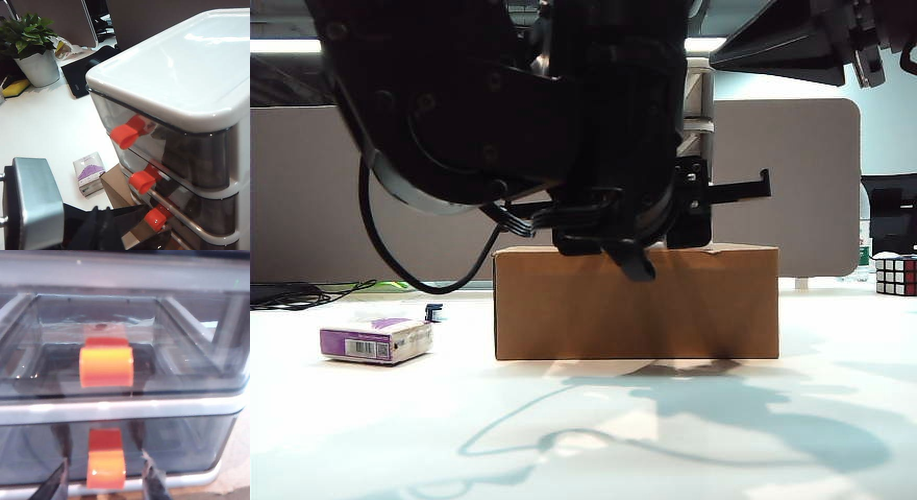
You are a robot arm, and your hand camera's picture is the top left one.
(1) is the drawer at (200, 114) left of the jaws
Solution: No.
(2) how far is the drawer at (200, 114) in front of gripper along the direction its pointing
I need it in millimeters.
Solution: About 36 mm.
